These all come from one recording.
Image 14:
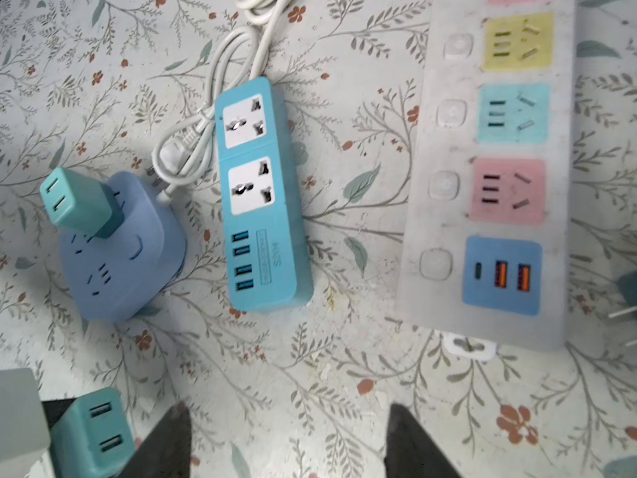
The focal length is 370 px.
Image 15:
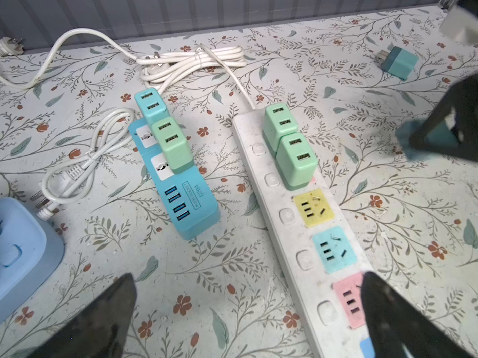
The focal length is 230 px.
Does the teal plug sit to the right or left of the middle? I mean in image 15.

right

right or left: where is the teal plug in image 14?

left

